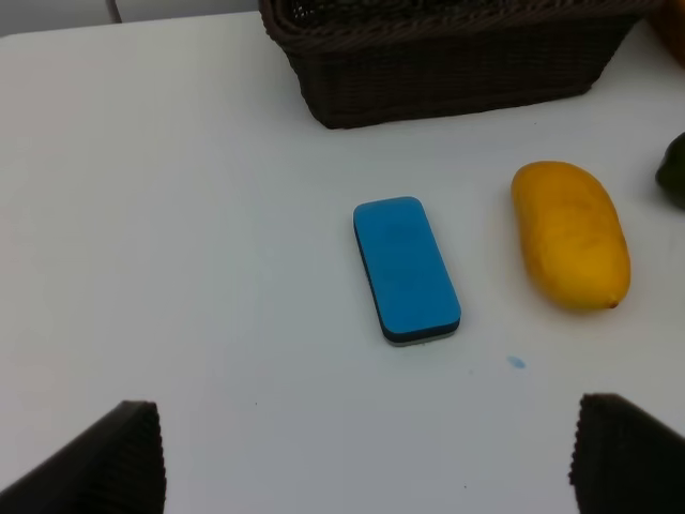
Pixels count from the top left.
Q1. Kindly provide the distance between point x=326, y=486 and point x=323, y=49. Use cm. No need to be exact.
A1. Approx. 28 cm

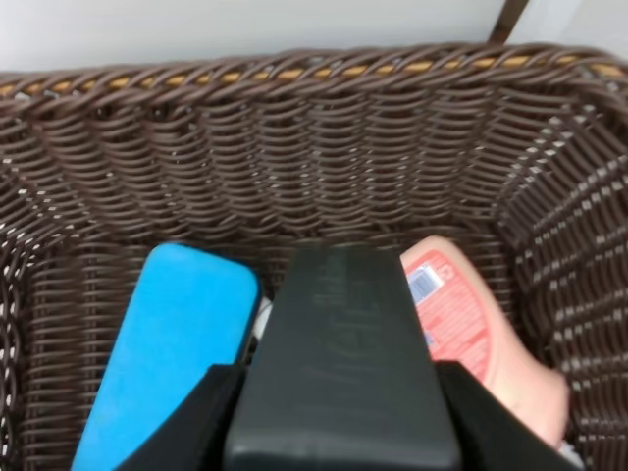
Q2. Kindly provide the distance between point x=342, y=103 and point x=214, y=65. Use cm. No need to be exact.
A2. Approx. 5 cm

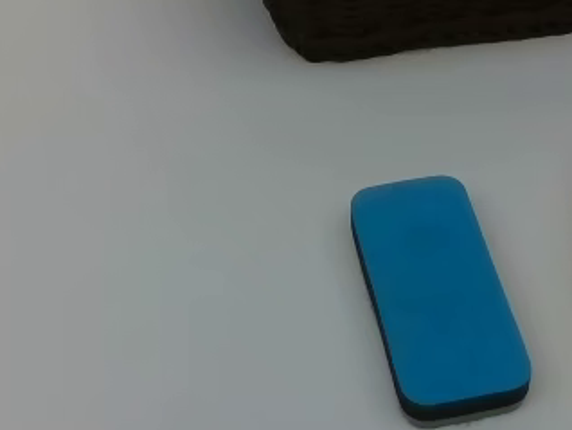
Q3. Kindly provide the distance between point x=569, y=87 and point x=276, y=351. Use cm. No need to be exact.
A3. Approx. 19 cm

